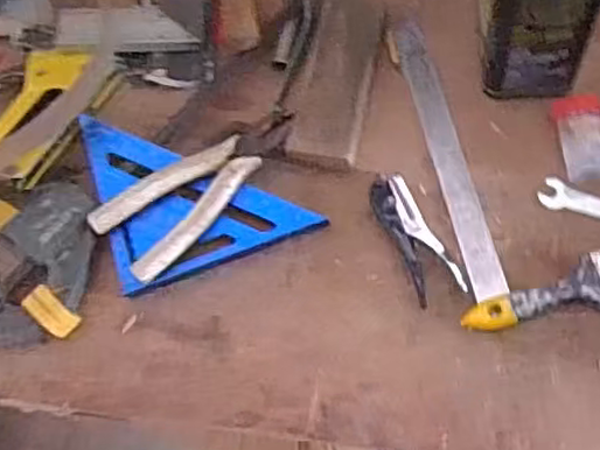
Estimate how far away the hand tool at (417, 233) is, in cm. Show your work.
Edges: (397, 175), (459, 291)
True size parallel to the image plane ≈ 11.3 cm
Size in the image = sqrt((459 - 397)^2 + (291 - 175)^2) = 132 px
Focal length ≈ 760 px
Depth = focal length * true size / size in the image = 760 * 11.3 / 132 = 65.1 cm
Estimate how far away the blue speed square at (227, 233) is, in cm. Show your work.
Edges: (81, 118), (327, 225)
True size parallel to the image plane ≈ 23.6 cm
Size in the image = sqrt((327 - 81)^2 + (225 - 118)^2) = 268 px
Depth = focal length * true size / size in the image = 760 * 23.6 / 268 = 66.9 cm
